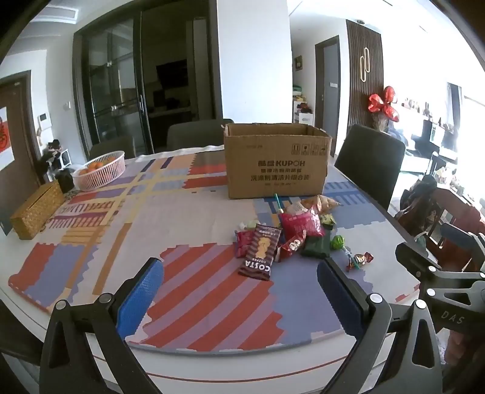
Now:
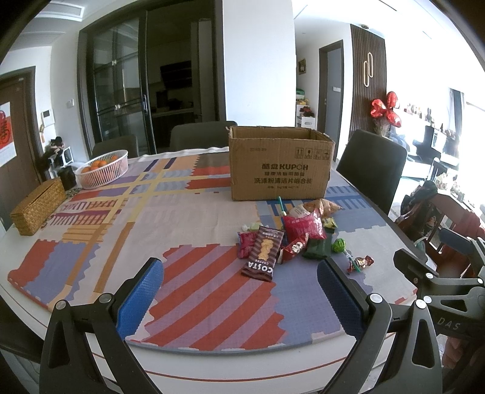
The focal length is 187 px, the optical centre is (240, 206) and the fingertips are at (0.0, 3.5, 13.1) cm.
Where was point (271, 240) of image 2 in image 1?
[268, 238]
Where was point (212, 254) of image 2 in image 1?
[210, 253]
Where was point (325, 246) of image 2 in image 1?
[323, 244]
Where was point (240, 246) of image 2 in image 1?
[237, 244]
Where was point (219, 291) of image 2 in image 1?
[217, 290]
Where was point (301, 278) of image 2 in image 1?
[299, 276]
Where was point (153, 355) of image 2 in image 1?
[151, 356]
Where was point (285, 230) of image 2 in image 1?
[282, 228]
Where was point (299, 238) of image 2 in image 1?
[296, 236]
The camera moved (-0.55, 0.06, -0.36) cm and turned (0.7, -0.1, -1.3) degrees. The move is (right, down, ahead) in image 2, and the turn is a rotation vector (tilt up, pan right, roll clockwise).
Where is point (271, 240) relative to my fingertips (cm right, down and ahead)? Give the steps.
Match in image 1: (268, 238)
Lens distortion: small
With the camera's turn undone = (268, 238) rotated by (-0.7, 0.1, 1.3) degrees = (268, 241)
Disparity in x = 268 - 271 = -3 px, too small to triangulate
Depth ≈ 29.2 cm
Right of the camera ≈ 5.0 cm
Down from the camera ≈ 5.5 cm
From the fingertips = (right, down, depth) - fingertips = (5.0, 5.5, 29.2) - (0.0, 3.5, 13.1) = (5.0, 2.0, 16.1) cm
Is that point where the fingertips would close? no
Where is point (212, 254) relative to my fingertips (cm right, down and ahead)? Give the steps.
Match in image 1: (210, 253)
Lens distortion: small
With the camera's turn undone = (210, 253) rotated by (-0.7, 0.1, 1.3) degrees = (209, 255)
Disparity in x = 209 - 212 = -3 px, too small to triangulate
Depth ≈ 30.3 cm
Right of the camera ≈ -4.6 cm
Down from the camera ≈ 8.1 cm
From the fingertips = (right, down, depth) - fingertips = (-4.6, 8.1, 30.3) - (0.0, 3.5, 13.1) = (-4.6, 4.6, 17.2) cm
Is that point where the fingertips would close? no
